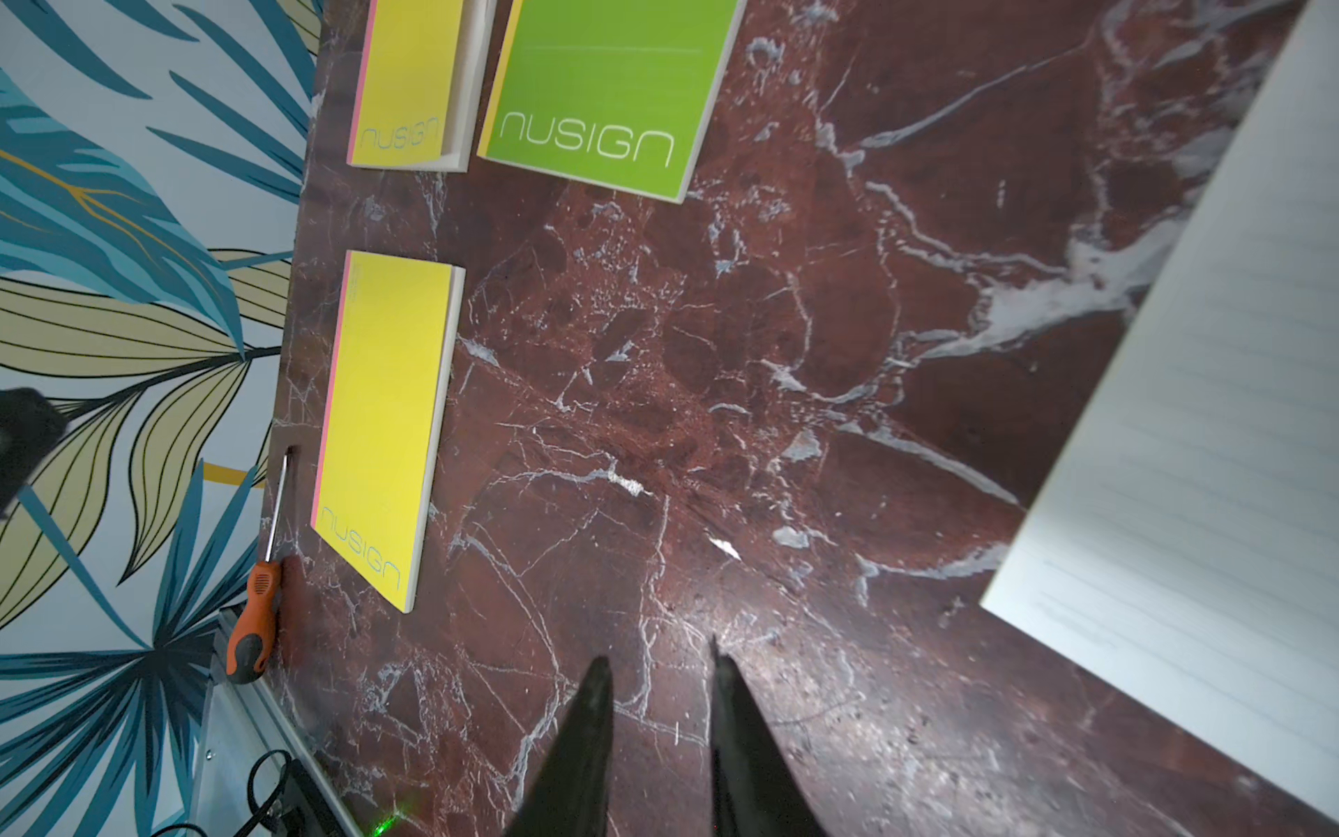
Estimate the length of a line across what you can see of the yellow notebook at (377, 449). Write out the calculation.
Real size ≈ 21.1 cm
Opposite edges: (359, 572), (406, 258)
Size in the image = √((406 - 359)² + (572 - 258)²) = 317 px
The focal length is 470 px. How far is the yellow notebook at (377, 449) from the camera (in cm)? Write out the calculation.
Distance from the camera = focal length × real size / size in the image = 470 × 21.1 / 317 = 31.3 cm
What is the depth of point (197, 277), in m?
0.425
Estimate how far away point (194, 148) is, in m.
0.406
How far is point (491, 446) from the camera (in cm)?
27.1
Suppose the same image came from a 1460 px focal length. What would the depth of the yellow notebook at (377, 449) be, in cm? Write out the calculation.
Distance from the camera = focal length × real size / size in the image = 1460 × 21.1 / 317 = 97.2 cm
